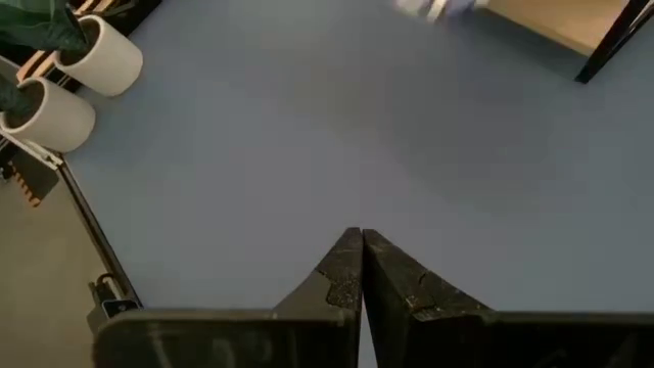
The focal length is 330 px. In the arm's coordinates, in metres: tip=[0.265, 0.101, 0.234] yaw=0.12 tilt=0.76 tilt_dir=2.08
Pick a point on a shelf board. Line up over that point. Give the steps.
Shelf board: pixel (573, 21)
Going straight down, the gripper lands at: (425, 281)
Gap right in the image: about 0.166 m
Gap up in the image: about 0.241 m
Image right, in the arm's axes = (cos(yaw), sin(yaw)) = (cos(0.12), sin(0.12)) = (0.993, 0.120)
Image up, in the arm's axes = (-sin(yaw), cos(yaw)) = (-0.120, 0.993)
Move = gap right * image right + gap up * image up = 0.166 * (0.993, 0.120) + 0.241 * (-0.120, 0.993) = (0.136, 0.259) m
Goal = tip + move = (0.265, 0.101) + (0.136, 0.259) = (0.401, 0.360) m
Distance to move = sqrt(0.136^2 + 0.259^2) = 0.293 m
Lined up already (within 0.02 m)? 0.293 >= 0.02, so no
